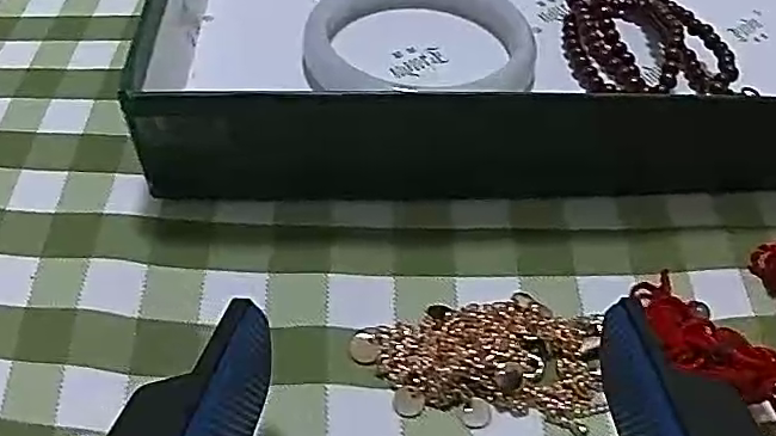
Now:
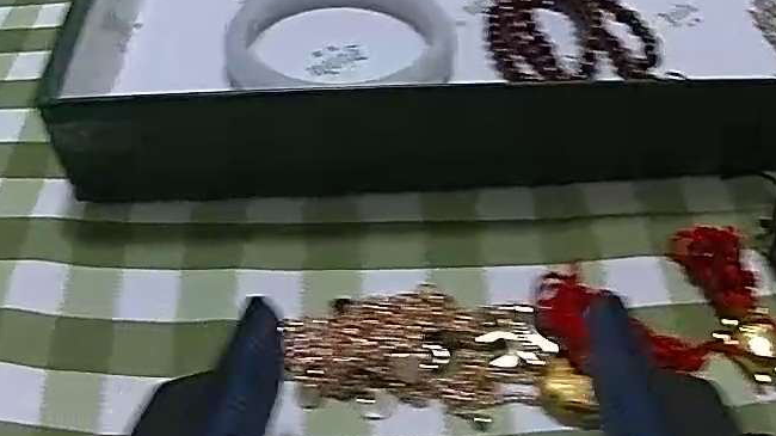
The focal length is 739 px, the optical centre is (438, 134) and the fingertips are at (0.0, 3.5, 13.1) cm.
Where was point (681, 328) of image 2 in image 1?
[767, 340]
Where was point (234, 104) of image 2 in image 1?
[324, 105]
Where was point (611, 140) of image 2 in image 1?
[687, 152]
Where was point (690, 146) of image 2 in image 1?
[761, 161]
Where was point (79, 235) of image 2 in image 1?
[157, 234]
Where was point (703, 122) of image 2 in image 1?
[773, 138]
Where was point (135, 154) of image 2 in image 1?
[219, 151]
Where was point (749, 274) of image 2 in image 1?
out of view
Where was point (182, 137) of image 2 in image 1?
[262, 135]
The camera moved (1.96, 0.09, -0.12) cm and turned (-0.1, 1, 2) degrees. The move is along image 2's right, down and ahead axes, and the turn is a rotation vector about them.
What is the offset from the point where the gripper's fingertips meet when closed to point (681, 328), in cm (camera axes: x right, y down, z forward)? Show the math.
In image 1: (767, 340)
Lens distortion: too large to triangulate
Depth by eye: about 16.2 cm
Right of the camera: about 5.7 cm
Down from the camera: about 4.5 cm
Offset = (right, down, depth) - fingertips = (5.7, 4.5, 16.2) - (0.0, 3.5, 13.1) = (5.7, 1.0, 3.1) cm
If I closed now, would that point be between the fingertips? no
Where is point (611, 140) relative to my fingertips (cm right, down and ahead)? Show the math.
In image 1: (687, 152)
Lens distortion: too large to triangulate
Depth by eye: about 18.1 cm
Right of the camera = (x - centre x) * depth / focal length = (611 - 438) * 18.1 / 739 = 4.2 cm
Down from the camera = (y - centre y) * depth / focal length = (140 - 134) * 18.1 / 739 = 0.1 cm
Offset = (right, down, depth) - fingertips = (4.2, 0.1, 18.1) - (0.0, 3.5, 13.1) = (4.2, -3.4, 5.0) cm
If I closed now, would that point be between the fingertips? no
